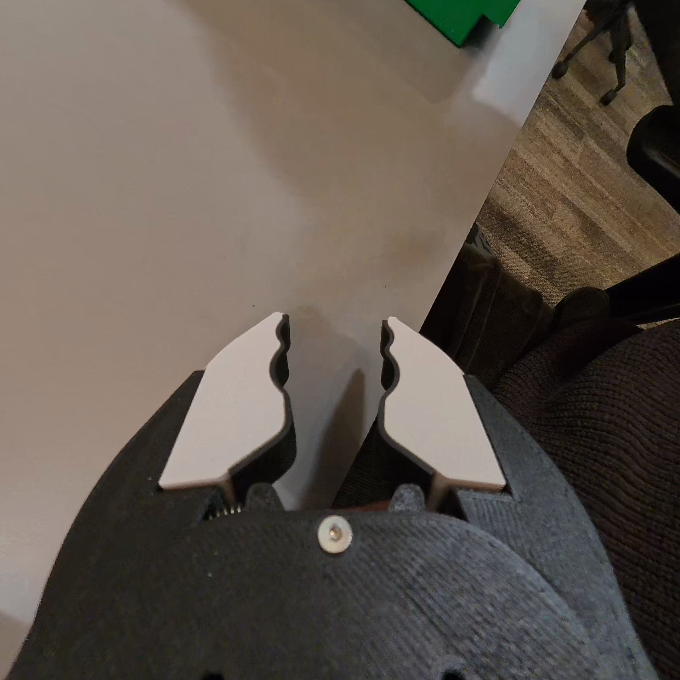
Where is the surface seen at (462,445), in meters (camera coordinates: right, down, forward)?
(0.030, 0.026, 0.070)

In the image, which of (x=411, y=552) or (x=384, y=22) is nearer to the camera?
(x=411, y=552)

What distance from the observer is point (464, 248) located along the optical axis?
281mm

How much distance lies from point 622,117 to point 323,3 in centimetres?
252.5

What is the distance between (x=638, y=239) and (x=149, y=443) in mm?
2253

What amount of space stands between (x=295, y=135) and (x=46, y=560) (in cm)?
23.2

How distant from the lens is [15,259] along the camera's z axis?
0.120 metres

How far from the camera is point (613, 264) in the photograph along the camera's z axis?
4.650 feet

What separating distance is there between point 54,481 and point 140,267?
94 millimetres

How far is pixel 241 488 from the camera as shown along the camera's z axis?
65 mm

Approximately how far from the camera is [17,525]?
0.105 m

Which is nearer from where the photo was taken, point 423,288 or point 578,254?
point 423,288

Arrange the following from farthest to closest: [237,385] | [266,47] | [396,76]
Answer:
[396,76], [266,47], [237,385]

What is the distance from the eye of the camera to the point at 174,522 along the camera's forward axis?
55 millimetres

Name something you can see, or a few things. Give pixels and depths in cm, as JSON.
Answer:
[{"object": "grey table", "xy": [147, 165], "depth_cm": 14.3}]

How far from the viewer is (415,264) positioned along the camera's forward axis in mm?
182

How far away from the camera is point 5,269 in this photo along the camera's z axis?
0.387 ft

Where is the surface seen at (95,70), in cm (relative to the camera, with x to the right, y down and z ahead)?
(-12.3, -13.6, 14.4)
